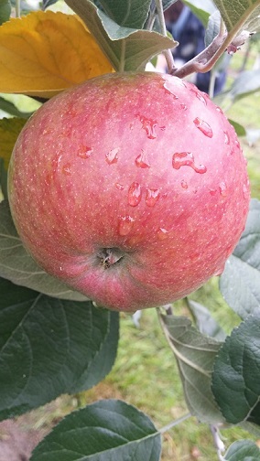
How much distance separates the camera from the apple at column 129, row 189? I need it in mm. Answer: 271 mm.
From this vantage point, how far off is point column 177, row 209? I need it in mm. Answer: 275 mm.
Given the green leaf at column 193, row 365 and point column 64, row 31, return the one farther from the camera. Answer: The green leaf at column 193, row 365.
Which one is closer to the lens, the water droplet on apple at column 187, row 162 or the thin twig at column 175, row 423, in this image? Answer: The water droplet on apple.
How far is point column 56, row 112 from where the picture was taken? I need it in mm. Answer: 283 mm.
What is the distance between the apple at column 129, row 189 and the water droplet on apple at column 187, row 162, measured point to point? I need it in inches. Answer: 0.8 in.
